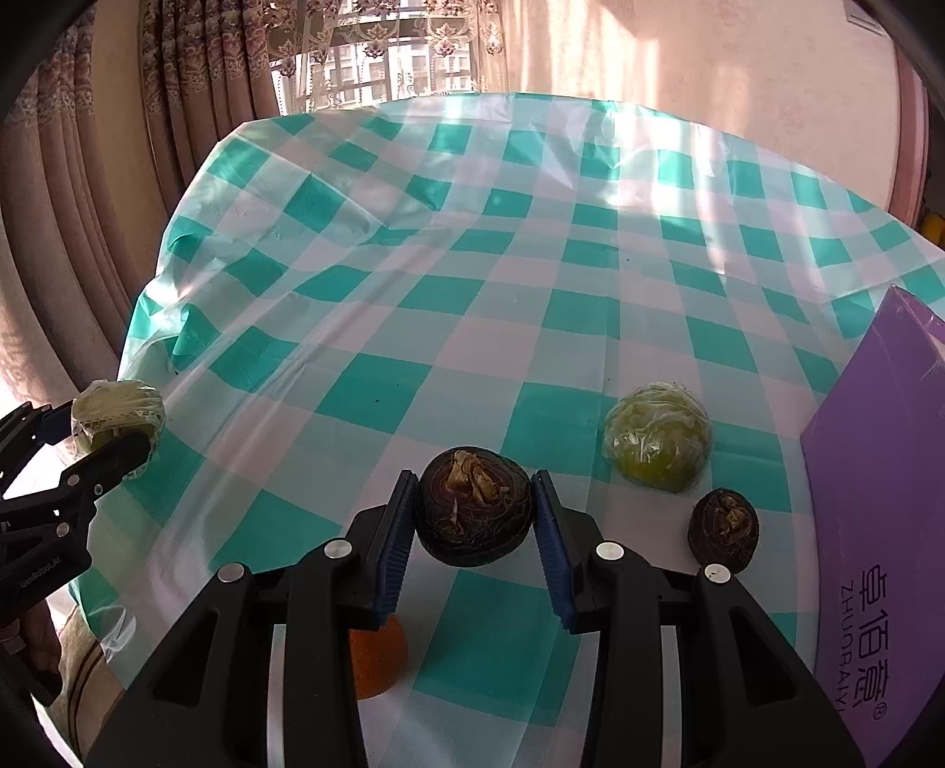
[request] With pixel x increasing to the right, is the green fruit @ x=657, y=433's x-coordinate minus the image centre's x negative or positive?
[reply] Positive
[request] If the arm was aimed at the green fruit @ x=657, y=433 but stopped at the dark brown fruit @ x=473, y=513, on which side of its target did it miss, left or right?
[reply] Left
